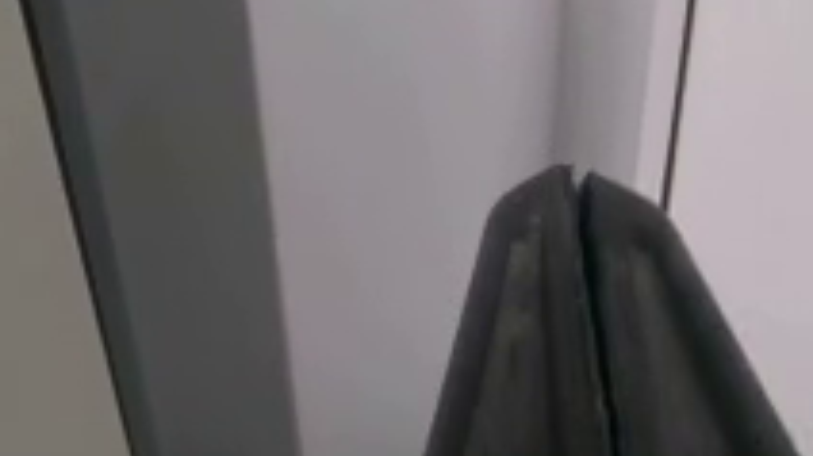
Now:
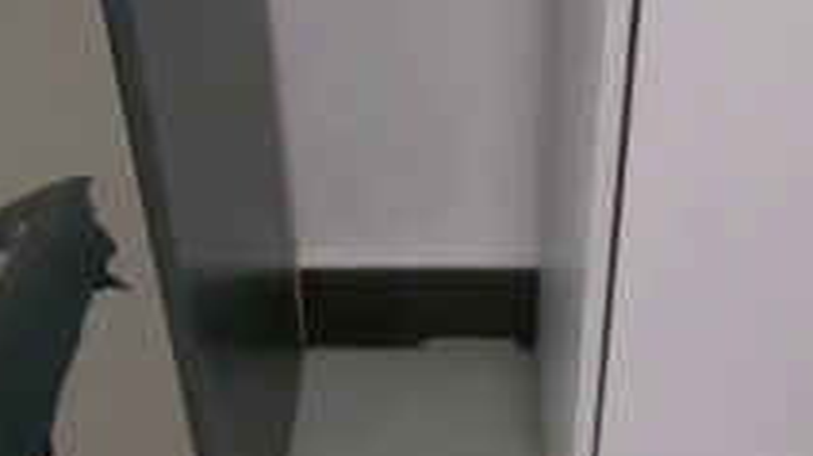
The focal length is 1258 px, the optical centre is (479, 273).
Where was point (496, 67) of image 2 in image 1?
[482, 132]
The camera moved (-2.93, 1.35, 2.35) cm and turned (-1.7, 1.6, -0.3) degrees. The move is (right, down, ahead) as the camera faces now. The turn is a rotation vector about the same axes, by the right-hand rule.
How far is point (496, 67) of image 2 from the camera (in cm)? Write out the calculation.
Same point in image 1: (482, 132)
Lens distortion: small
Without the rotation = (482, 132) rotated by (1.7, -1.6, 0.3) degrees = (448, 94)
Shift in x = 448 - 496 = -48 px
Pixels from centre = 448 - 479 = -31 px
Depth = (focal length * move right - pixels from centre * move ahead) / shift = (1258 * (-2.93) - (-31) * 2.35) / (-48) = (-3685.94 - (-72.85)) / (-48) = -3613.09 / (-48) = 75.3 cm
